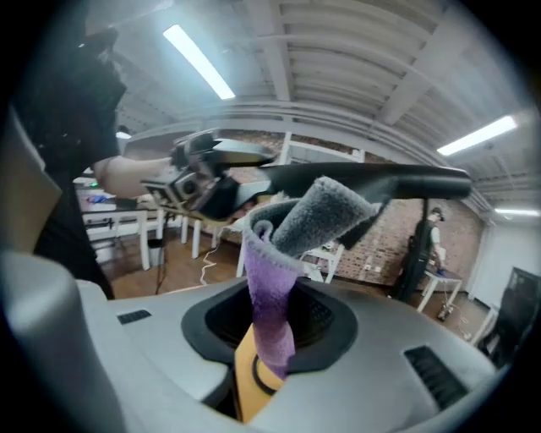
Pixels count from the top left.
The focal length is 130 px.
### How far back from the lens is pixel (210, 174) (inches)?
6.9

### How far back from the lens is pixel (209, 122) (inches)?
96.6

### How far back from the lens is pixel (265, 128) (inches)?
86.9

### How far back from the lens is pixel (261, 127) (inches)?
87.5

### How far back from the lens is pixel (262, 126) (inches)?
87.4

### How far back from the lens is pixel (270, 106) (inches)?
69.1

